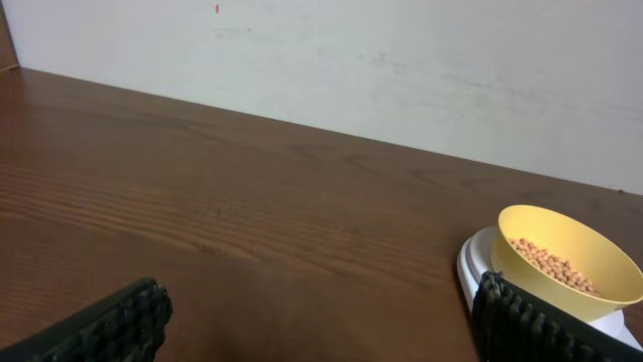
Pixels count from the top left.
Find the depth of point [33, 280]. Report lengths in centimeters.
About 25.0 cm.

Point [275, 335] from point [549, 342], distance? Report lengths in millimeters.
That's roughly 221 mm.

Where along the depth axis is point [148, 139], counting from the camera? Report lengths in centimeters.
Somewhere near 45.7 cm.

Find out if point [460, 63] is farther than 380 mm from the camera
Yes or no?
yes

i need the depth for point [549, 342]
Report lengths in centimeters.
Approximately 6.8 cm.

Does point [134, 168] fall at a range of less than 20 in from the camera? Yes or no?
yes

